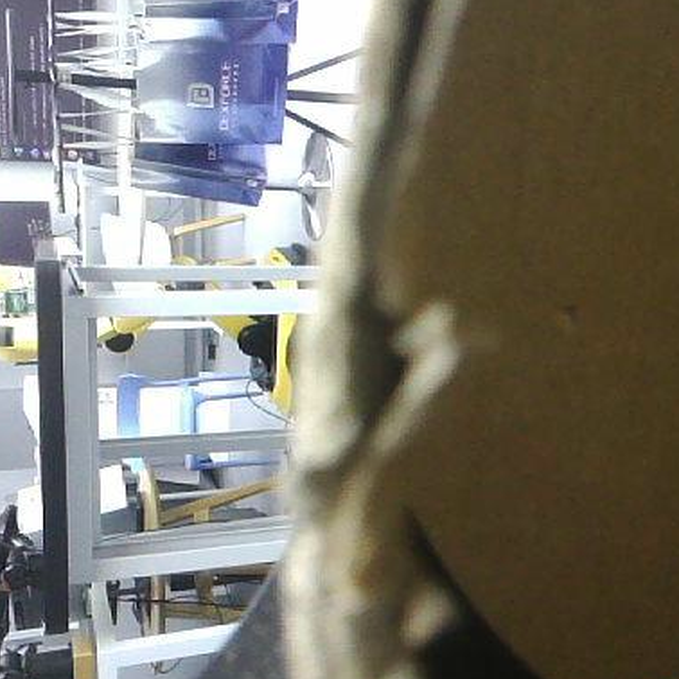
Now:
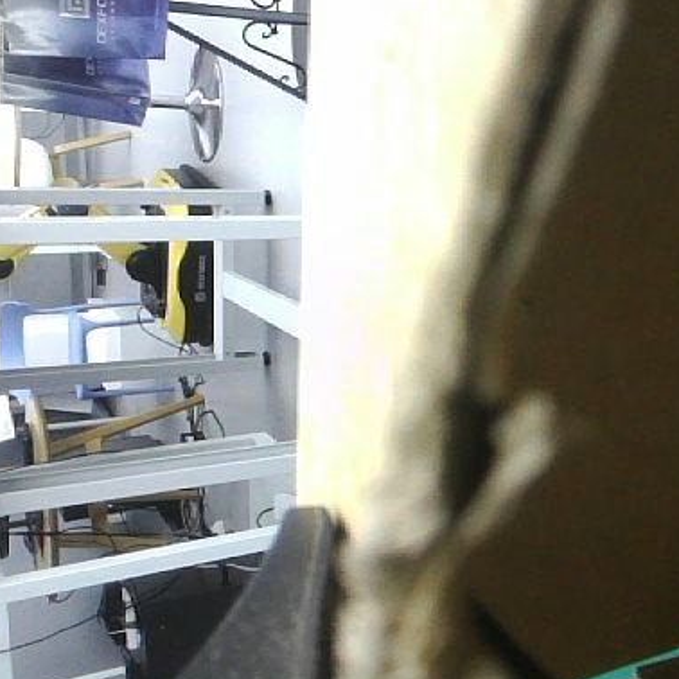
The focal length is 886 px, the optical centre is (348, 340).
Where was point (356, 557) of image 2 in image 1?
moved
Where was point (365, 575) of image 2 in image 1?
moved
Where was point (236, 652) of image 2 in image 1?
on the gripper
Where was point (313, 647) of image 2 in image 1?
on the gripper
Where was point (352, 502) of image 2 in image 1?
moved
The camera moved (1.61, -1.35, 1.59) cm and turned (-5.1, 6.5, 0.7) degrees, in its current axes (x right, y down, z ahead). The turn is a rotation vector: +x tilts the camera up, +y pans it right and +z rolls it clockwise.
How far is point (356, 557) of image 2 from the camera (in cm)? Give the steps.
Match in image 1: it moved, so can't triangulate
Depth by eye ≈ 9.9 cm
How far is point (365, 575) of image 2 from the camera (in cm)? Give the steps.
Match in image 1: it moved, so can't triangulate
Depth by eye ≈ 9.7 cm
